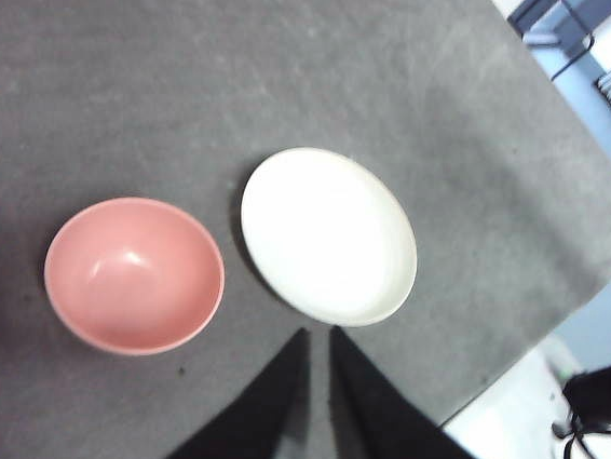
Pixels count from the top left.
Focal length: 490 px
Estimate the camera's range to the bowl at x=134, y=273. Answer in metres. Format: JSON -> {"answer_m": 0.406}
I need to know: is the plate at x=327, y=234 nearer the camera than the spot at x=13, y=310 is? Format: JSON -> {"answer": false}
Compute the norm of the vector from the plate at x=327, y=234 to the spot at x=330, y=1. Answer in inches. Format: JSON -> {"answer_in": 16.5}
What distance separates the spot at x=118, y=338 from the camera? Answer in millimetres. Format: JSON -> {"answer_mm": 360}
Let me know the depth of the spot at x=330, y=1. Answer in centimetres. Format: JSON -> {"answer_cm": 74.6}
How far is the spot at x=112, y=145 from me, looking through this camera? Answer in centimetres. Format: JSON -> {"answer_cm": 46.1}
